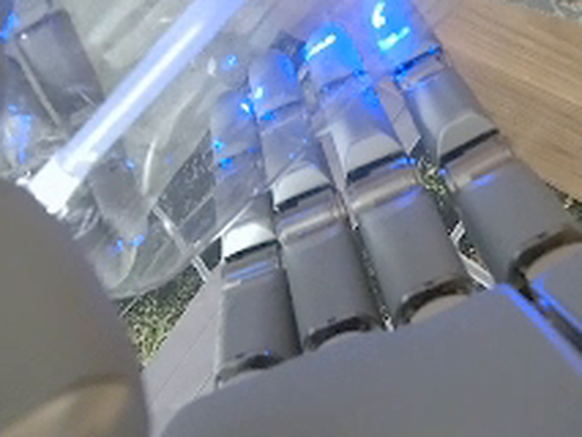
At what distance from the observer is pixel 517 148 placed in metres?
0.538

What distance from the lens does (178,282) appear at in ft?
2.791

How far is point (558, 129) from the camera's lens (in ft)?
1.435

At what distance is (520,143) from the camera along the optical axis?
20.50 inches

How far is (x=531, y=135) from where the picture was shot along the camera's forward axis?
0.481m

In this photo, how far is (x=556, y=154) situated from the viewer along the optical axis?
47.7 cm
